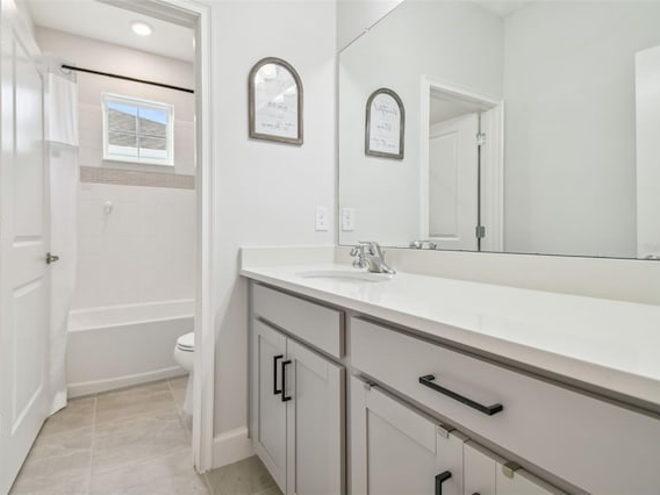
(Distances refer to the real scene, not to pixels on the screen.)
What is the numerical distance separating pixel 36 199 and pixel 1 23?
0.77m

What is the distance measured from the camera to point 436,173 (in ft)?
4.59

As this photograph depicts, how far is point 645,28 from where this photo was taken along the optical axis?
84 centimetres

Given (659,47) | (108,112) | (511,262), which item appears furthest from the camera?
(108,112)

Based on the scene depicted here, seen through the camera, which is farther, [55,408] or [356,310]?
[55,408]

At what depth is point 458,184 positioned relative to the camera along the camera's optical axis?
1.31 metres

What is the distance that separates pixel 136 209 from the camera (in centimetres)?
289

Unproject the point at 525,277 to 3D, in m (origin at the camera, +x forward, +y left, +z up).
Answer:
(1.07, -0.57, -0.09)

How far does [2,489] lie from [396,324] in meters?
1.60

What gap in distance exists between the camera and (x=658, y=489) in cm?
42

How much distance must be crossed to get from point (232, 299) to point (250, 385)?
401 mm

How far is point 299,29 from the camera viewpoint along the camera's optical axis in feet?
5.76

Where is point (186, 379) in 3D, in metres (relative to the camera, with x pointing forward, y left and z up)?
(2.51, 1.03, -0.95)

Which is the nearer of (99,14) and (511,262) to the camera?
(511,262)

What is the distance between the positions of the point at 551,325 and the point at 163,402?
223 cm

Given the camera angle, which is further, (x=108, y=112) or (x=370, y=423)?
(x=108, y=112)

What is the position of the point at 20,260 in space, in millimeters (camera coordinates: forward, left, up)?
(1448, 1313, -57)

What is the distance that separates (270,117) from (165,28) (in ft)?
5.29

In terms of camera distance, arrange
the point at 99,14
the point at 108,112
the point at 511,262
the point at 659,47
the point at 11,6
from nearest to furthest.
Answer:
1. the point at 659,47
2. the point at 511,262
3. the point at 11,6
4. the point at 99,14
5. the point at 108,112

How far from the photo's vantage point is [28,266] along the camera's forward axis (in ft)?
5.11

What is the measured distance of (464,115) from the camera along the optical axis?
126 cm

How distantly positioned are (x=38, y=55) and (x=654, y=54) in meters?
2.45

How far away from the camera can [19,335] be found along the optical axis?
4.70 ft
